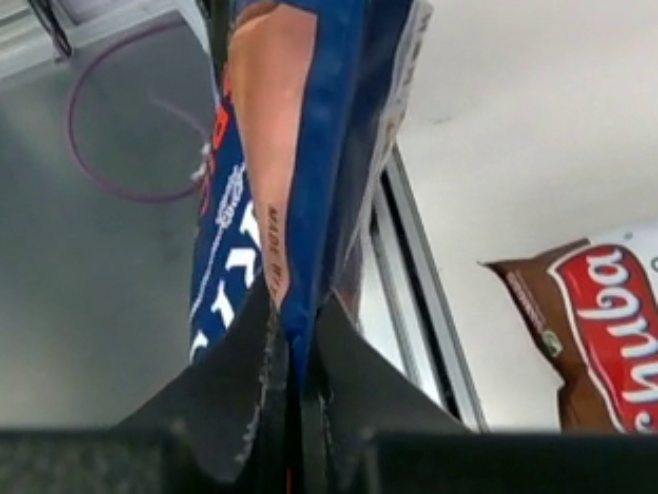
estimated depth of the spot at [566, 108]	659 mm
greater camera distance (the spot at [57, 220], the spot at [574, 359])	The spot at [57, 220]
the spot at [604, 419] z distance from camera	483 mm
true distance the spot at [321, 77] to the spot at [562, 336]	415 mm
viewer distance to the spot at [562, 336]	507 mm
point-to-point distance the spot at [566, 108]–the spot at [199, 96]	346 mm
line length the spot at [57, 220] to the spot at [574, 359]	489 mm
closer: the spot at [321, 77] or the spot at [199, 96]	The spot at [321, 77]
